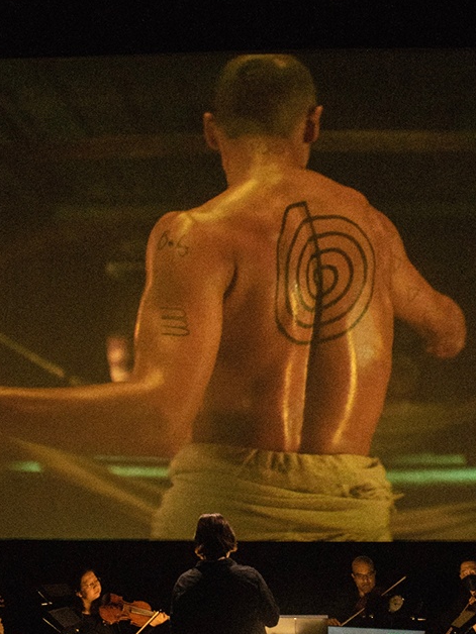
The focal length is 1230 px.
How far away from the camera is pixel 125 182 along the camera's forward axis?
7903 millimetres

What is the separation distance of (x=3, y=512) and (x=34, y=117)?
2535mm

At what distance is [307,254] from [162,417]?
138cm

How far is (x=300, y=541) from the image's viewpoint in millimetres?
7661

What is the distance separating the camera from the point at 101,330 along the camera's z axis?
25.5 ft

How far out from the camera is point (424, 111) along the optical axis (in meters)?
7.88

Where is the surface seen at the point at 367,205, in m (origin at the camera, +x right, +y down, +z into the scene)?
(0.83, -0.71, 7.84)

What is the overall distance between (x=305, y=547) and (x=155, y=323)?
1723 mm

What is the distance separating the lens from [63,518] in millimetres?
7711

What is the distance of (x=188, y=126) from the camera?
7.95 m

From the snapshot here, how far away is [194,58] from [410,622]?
3.98 meters

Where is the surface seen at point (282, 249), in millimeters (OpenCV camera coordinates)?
(282, -425, 7787)

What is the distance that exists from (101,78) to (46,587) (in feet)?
11.7

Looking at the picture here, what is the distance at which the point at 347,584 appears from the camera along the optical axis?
778 cm

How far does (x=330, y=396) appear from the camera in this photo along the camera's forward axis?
7.68 metres

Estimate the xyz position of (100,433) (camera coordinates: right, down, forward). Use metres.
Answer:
(-0.86, 0.73, 7.74)

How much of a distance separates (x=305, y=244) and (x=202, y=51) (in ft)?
4.74

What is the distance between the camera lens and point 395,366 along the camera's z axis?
771 cm
